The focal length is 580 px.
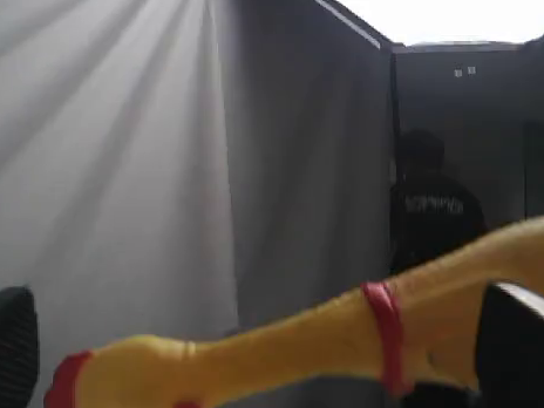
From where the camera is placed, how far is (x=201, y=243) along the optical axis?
96.8 cm

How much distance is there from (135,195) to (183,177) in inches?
3.59

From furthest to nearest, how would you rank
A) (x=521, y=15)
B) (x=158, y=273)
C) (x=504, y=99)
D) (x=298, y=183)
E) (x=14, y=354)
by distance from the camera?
(x=504, y=99)
(x=298, y=183)
(x=158, y=273)
(x=521, y=15)
(x=14, y=354)

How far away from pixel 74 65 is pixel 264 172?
37.3 centimetres

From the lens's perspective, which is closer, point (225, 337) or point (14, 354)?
point (14, 354)

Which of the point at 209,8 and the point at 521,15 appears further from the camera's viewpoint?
the point at 209,8

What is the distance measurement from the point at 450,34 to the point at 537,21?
0.115 metres

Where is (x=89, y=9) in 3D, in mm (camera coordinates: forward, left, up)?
(920, 293, 312)

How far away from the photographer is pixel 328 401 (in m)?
1.079

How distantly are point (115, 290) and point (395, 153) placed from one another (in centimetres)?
67.4

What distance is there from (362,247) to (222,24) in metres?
0.514

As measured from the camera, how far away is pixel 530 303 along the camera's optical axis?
0.103 meters

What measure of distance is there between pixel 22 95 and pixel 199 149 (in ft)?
0.960

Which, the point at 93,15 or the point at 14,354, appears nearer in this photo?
the point at 14,354

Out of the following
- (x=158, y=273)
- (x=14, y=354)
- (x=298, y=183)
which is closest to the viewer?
(x=14, y=354)

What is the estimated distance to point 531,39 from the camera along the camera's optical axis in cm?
76.7

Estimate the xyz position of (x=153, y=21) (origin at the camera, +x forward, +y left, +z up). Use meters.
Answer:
(0.981, 0.204, 0.312)

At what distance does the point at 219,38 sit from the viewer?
1.042 meters

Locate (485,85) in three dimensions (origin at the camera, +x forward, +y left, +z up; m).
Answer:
(2.618, -0.954, 0.532)

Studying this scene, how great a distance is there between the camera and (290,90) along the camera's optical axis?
1109mm

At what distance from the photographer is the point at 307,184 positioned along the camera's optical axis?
1110 mm

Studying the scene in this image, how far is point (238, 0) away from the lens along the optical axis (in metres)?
1.076

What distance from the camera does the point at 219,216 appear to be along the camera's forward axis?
0.993 m
